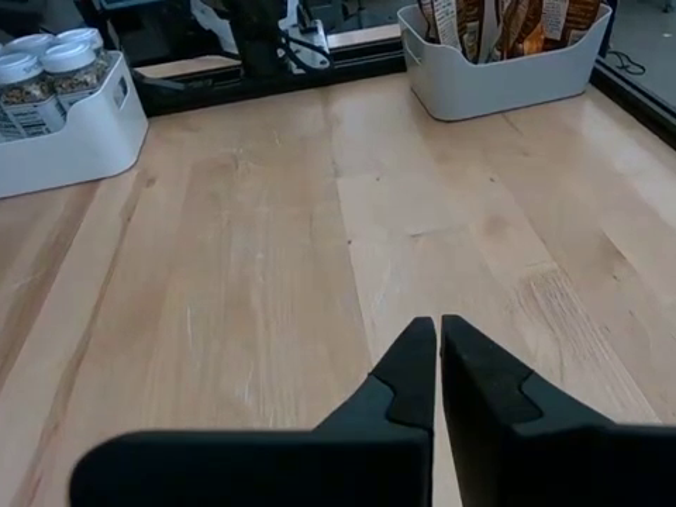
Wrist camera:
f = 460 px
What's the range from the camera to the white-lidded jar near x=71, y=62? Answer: 41.7 centimeters
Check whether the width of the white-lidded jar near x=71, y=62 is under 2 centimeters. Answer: no
